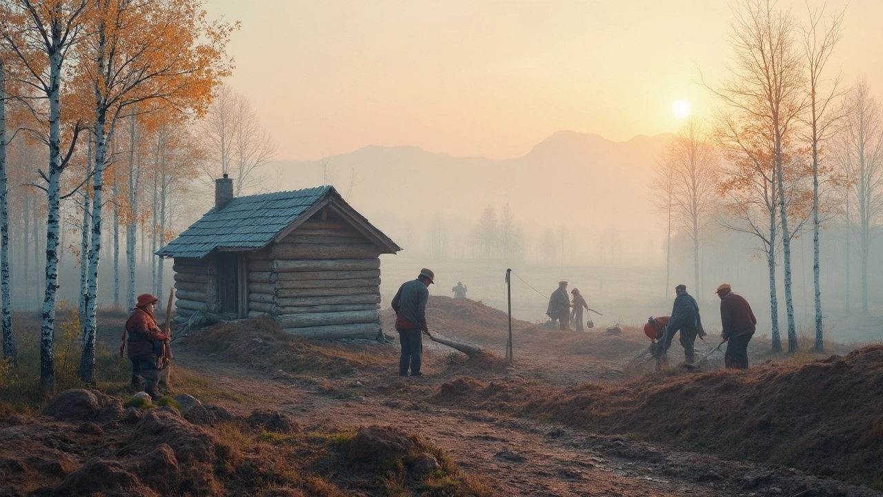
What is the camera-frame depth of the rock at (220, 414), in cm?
753.5
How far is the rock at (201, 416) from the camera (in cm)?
721.5
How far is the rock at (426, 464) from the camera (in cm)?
628.1
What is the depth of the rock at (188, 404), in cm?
863.3
